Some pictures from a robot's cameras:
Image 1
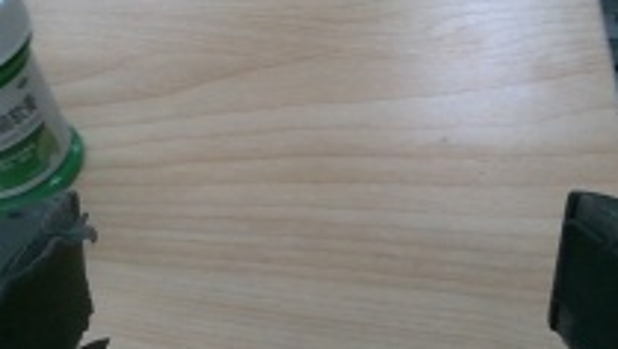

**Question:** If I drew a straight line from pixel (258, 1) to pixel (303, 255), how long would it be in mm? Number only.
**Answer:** 116

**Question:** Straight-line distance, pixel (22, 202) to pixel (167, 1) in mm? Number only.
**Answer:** 103

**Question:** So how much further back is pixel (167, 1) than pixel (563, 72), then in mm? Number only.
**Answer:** 46

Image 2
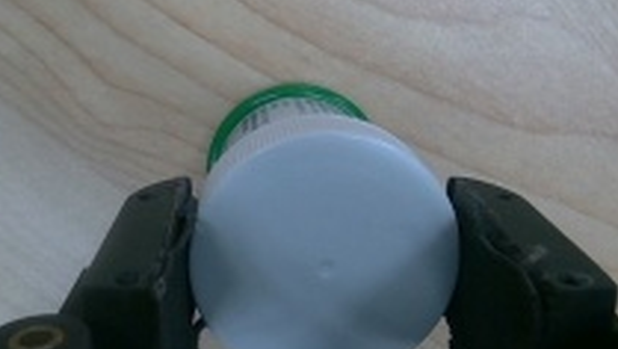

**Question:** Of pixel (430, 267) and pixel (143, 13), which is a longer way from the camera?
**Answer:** pixel (143, 13)

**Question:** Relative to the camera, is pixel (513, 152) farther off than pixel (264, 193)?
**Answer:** Yes.

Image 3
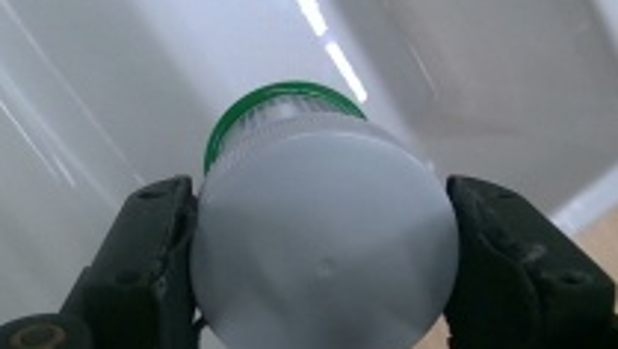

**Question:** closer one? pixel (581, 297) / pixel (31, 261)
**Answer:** pixel (581, 297)

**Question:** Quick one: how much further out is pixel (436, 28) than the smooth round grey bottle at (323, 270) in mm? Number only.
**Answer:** 161

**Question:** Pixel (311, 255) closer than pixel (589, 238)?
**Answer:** Yes.

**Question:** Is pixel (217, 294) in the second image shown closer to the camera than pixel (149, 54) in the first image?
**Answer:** Yes.

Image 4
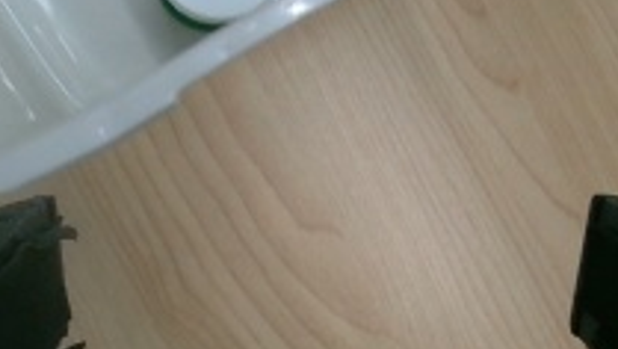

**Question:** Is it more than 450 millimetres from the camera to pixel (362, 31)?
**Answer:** No.

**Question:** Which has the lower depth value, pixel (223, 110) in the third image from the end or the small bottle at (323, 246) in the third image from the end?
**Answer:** small bottle at (323, 246) in the third image from the end

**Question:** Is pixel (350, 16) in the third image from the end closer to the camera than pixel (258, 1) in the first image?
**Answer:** Yes.

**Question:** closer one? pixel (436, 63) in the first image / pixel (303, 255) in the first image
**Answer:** pixel (303, 255) in the first image

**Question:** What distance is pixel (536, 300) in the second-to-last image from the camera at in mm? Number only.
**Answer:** 73

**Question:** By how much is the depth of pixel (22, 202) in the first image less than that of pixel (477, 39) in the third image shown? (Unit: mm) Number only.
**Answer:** 58

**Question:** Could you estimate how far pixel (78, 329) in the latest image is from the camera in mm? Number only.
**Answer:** 251

